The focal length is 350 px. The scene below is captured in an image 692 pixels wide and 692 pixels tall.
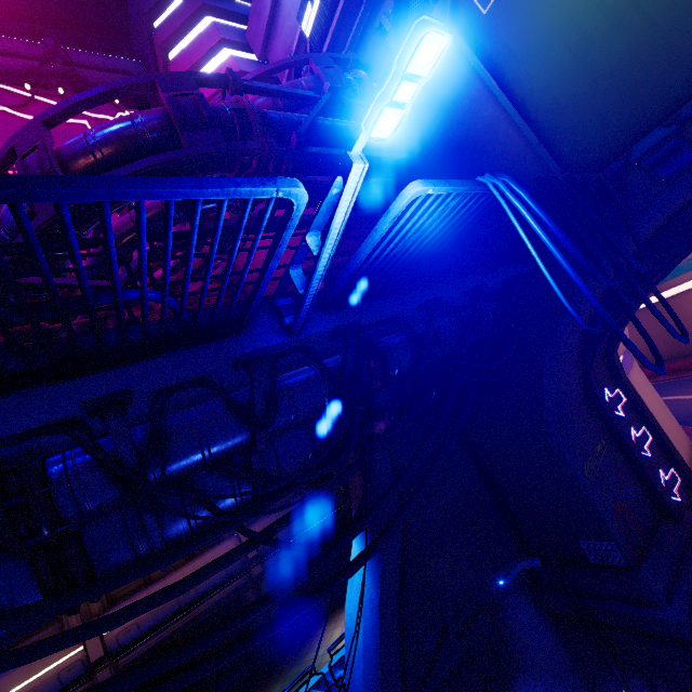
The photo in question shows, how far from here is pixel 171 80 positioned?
22.5ft

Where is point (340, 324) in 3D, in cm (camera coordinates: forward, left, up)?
(494, 8, 30)

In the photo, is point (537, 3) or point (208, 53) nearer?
point (537, 3)

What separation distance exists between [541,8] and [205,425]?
951 cm

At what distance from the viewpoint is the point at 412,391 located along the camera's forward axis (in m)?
7.45

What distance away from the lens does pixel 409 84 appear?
2303mm

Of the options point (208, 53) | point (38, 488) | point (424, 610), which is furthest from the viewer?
point (208, 53)

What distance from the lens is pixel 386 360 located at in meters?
6.32

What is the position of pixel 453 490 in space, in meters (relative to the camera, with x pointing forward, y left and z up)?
(10.72, -3.33, -4.47)

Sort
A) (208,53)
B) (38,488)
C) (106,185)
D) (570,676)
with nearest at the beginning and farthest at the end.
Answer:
(106,185)
(38,488)
(570,676)
(208,53)

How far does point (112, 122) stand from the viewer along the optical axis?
6590mm

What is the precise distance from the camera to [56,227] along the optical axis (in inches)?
277

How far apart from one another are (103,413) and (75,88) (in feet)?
87.5

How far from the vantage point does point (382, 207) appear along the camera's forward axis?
36.8ft

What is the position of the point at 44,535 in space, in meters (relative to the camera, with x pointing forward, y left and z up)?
(3.57, 3.11, -1.96)

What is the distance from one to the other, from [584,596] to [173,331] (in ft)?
39.6

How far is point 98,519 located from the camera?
4.50 metres

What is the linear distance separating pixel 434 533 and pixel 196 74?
12.5 meters

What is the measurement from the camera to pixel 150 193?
1882mm

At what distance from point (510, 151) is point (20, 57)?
25.9 meters

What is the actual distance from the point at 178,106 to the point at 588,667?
57.0ft

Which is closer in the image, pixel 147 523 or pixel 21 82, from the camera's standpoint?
pixel 147 523

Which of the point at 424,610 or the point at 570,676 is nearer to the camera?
the point at 424,610
